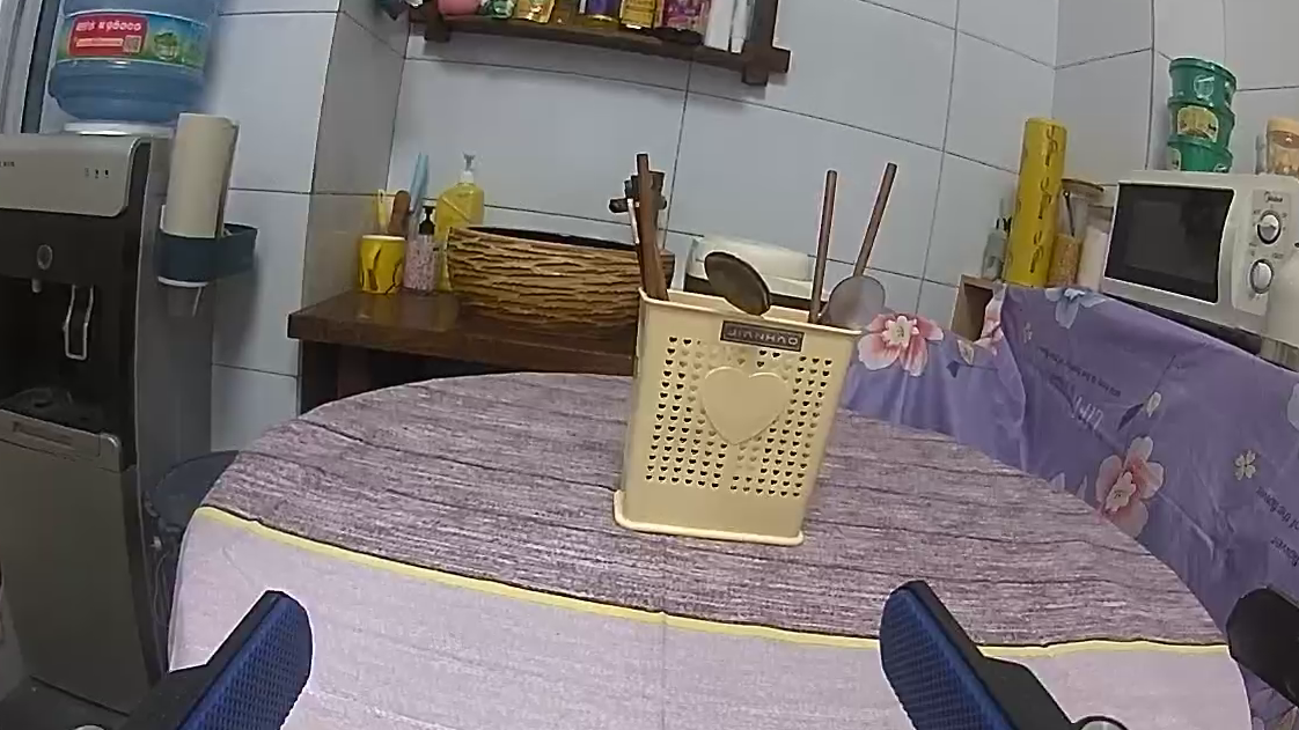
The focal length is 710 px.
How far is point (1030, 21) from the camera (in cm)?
128.2
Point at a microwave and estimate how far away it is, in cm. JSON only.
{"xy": [1202, 279], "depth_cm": 79.7}
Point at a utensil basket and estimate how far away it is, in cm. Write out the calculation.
Pixel: (732, 414)
Edges: (630, 407), (829, 433)
Size in pixels = sqrt((829 - 630)^2 + (433 - 407)^2) = 201 px
Real size: about 13.3 cm
Depth = focal length * real size / size in pixels = 710 * 13.3 / 201 = 47.0 cm
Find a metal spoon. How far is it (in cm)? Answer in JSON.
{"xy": [745, 289], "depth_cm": 42.1}
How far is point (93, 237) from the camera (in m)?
0.744
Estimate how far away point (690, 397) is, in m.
0.441
